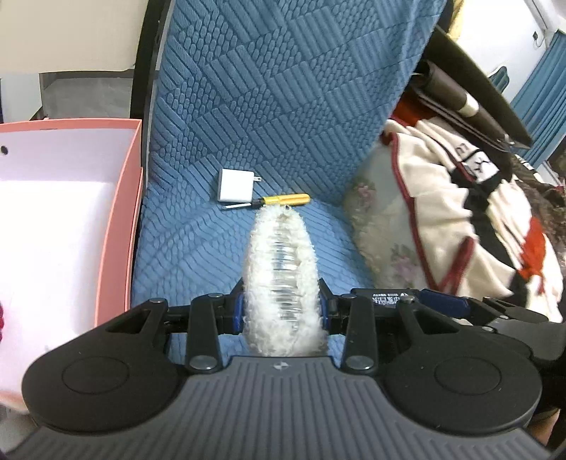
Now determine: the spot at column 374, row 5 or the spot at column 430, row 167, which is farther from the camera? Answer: The spot at column 430, row 167.
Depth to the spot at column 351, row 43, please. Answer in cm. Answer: About 30.2 cm.
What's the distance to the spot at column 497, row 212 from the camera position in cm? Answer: About 35.4 cm.
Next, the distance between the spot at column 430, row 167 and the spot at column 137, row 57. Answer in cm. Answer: About 48.0 cm.
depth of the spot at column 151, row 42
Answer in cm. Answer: About 24.9 cm.
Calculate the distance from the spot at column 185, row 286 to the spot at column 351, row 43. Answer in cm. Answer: About 40.3 cm.
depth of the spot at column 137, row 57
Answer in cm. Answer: About 25.8 cm.
